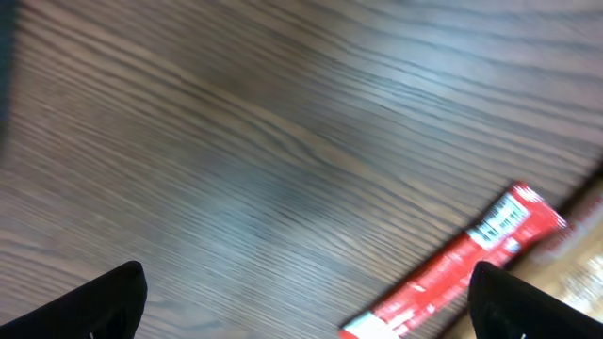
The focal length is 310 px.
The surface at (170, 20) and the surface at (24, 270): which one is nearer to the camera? The surface at (170, 20).
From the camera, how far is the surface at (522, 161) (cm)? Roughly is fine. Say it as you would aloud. Seventeen centimetres.
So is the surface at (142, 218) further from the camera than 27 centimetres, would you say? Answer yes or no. No.
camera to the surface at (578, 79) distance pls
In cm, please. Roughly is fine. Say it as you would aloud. Sixteen centimetres.
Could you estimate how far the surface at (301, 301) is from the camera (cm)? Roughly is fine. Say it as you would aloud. Twenty-two centimetres.
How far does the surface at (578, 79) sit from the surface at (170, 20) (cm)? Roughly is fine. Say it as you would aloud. Twenty-two centimetres.
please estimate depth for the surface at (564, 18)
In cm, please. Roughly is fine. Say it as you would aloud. Fifteen centimetres.
